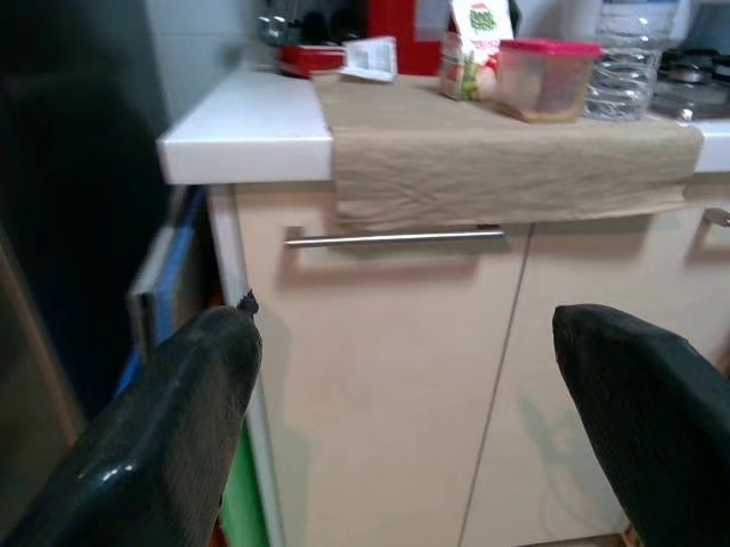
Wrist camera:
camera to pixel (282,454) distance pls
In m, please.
Looks like 0.59 m.
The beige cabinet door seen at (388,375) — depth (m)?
0.53 m.
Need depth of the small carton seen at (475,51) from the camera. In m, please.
0.50 m.
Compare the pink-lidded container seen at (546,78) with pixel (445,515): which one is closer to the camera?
That would be the pink-lidded container seen at (546,78).
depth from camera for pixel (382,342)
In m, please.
0.50 m, roughly.
